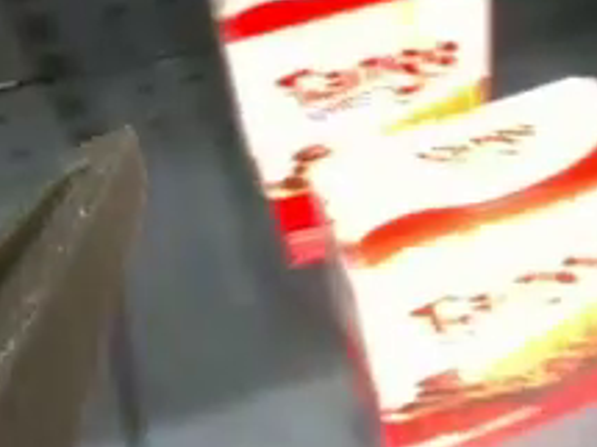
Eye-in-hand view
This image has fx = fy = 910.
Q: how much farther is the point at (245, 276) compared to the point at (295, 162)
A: 6.5 cm.
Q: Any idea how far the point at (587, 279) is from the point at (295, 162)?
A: 13.5 cm.
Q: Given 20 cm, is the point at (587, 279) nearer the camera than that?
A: No.
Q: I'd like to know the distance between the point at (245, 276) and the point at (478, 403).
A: 15.4 cm.
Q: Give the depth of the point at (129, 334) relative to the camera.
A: 43.4 cm.
